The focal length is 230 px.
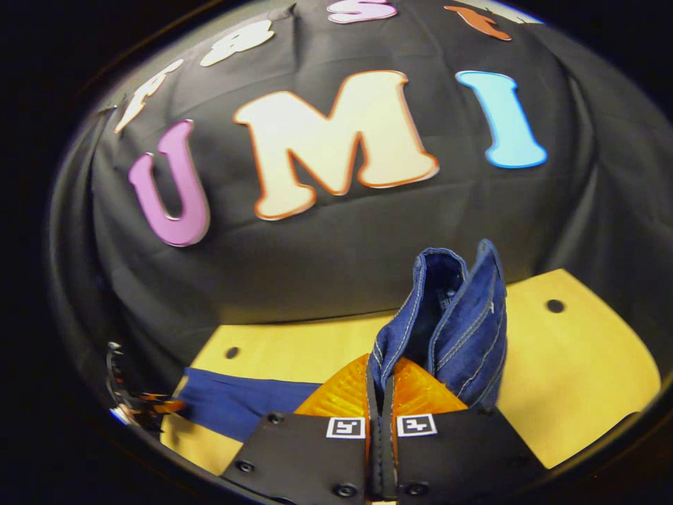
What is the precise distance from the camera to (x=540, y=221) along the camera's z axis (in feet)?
1.37

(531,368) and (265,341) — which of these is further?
(265,341)

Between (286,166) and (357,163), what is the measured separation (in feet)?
0.49

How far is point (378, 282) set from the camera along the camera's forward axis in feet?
1.84

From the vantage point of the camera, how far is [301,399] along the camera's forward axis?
1.398ft

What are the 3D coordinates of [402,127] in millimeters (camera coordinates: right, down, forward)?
(122, -296, 382)

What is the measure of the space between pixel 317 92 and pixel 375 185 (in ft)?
0.90

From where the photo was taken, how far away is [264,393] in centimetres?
46.5

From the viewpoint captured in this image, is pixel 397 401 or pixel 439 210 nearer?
pixel 397 401

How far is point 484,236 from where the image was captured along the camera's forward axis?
46.7cm

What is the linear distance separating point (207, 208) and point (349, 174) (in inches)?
14.28

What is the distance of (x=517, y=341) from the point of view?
13.82 inches

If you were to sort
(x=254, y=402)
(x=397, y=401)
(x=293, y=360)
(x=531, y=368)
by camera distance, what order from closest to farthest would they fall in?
(x=397, y=401) → (x=531, y=368) → (x=254, y=402) → (x=293, y=360)

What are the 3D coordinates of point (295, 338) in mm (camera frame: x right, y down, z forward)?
(-140, 305, 661)

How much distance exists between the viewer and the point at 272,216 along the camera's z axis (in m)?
0.49

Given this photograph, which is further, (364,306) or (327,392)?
(364,306)

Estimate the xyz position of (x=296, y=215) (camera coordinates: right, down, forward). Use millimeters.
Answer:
(-90, -92, 488)

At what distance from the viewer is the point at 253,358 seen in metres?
0.61

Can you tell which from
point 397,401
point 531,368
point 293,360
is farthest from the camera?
point 293,360

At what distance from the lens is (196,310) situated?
0.67m

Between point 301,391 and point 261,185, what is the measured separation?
1.808 feet

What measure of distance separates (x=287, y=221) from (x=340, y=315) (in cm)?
37.6
